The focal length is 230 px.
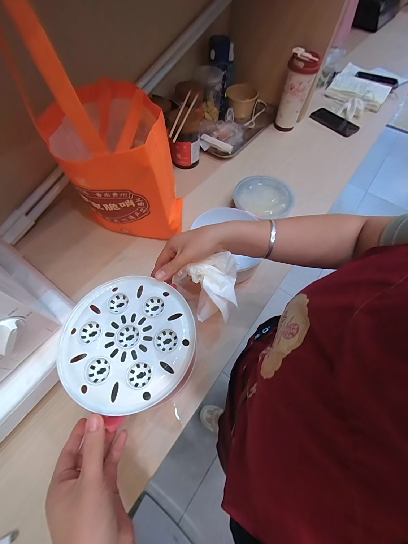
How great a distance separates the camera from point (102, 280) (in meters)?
0.498

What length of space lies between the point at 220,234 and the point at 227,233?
1.1 cm

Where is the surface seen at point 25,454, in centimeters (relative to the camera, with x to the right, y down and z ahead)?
(-27.1, 27.8, 34.5)

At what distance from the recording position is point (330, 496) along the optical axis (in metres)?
0.126

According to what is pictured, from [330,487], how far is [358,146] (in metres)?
1.008

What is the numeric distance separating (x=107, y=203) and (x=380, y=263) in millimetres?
415

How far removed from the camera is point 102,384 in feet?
0.831

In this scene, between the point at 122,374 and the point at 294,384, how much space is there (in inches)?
7.35

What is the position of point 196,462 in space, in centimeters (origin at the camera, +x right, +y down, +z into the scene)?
(-3.1, 84.6, 100.3)

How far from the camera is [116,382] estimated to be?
0.833 feet

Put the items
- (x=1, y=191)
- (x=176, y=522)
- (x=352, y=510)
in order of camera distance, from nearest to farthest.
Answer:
(x=352, y=510) < (x=1, y=191) < (x=176, y=522)

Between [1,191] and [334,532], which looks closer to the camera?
[334,532]

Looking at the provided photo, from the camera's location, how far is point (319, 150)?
76.1 cm

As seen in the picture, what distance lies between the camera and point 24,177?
497 mm

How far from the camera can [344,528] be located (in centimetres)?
11.7

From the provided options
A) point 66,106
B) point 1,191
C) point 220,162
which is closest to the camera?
point 66,106

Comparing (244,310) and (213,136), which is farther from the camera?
(213,136)

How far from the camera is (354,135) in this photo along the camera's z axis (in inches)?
31.75

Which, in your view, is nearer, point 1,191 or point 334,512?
point 334,512

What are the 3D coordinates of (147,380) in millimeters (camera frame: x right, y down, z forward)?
(-65, 125, 260)

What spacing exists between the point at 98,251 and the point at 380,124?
1.096 metres

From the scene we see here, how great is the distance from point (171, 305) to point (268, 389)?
0.155 metres

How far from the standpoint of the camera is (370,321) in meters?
0.141
